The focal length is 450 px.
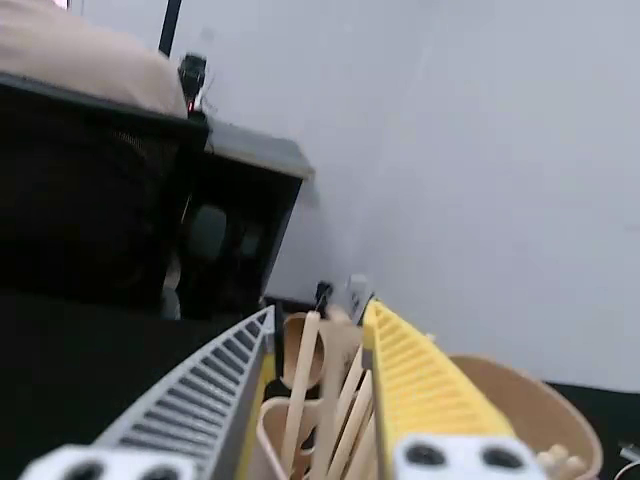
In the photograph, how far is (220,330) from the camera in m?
0.468

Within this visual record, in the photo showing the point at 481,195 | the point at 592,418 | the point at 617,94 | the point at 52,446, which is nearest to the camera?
the point at 52,446

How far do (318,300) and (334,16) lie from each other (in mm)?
933

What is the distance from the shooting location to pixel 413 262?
120.1cm

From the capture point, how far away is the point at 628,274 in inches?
27.04

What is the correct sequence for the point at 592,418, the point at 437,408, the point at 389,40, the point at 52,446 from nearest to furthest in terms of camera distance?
the point at 437,408, the point at 52,446, the point at 592,418, the point at 389,40

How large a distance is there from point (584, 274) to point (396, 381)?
2.564 feet

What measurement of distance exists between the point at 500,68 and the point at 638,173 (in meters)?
0.438

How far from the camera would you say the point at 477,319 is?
0.945m

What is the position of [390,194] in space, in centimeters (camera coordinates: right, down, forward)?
(24.7, -12.1, 137.5)

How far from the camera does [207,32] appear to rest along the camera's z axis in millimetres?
1369

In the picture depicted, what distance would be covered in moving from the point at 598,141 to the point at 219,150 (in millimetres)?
870

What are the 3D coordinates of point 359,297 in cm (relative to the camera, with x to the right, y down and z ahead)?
(15.8, 19.8, 142.5)

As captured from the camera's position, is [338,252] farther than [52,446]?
Yes

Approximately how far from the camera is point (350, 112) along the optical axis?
1466 mm

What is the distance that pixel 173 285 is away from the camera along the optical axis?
79.5cm

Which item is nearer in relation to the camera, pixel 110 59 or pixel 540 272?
pixel 110 59

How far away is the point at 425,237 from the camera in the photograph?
3.845 feet

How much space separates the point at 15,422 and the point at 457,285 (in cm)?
88.9

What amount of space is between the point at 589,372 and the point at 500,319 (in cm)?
19.4

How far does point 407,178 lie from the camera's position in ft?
4.286

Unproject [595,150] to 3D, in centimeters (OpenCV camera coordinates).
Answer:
(48.1, -14.1, 76.6)
